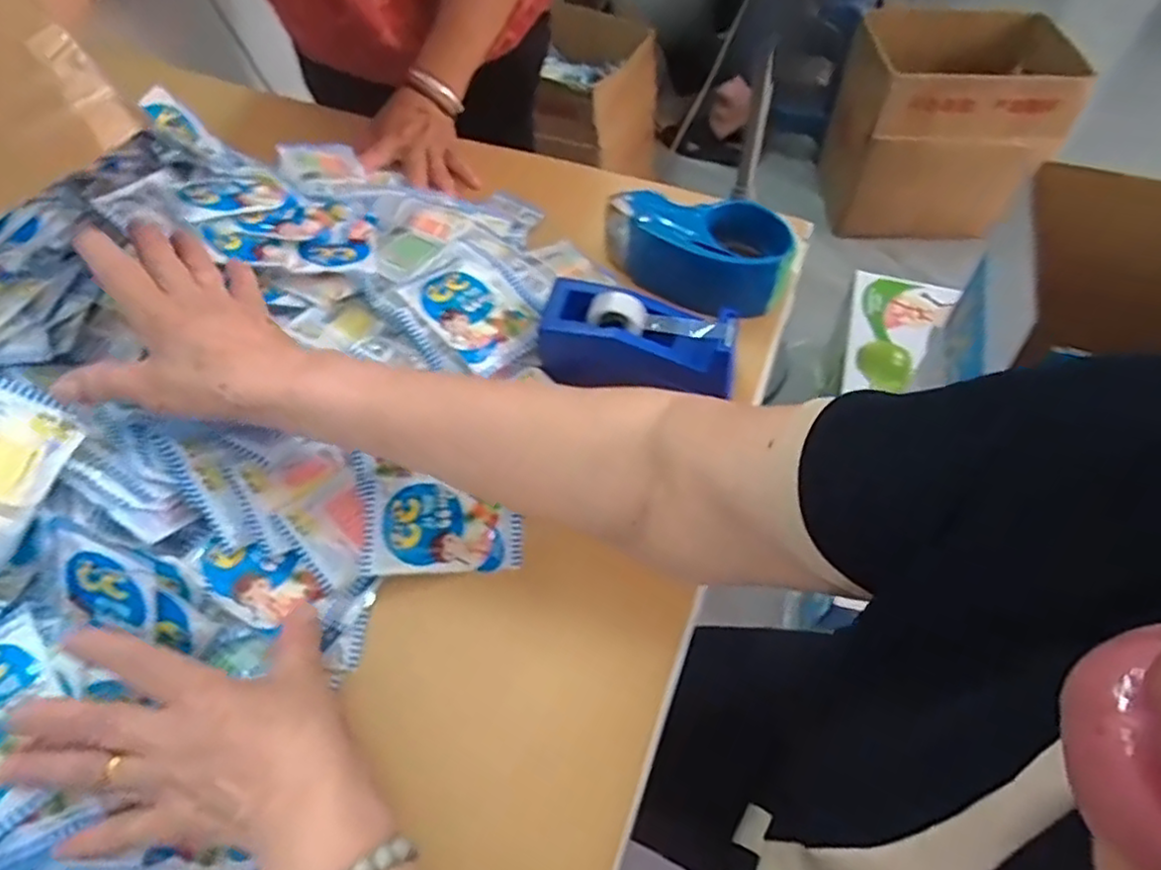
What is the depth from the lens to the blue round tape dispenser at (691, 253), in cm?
59.3
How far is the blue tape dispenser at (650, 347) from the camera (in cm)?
52.2
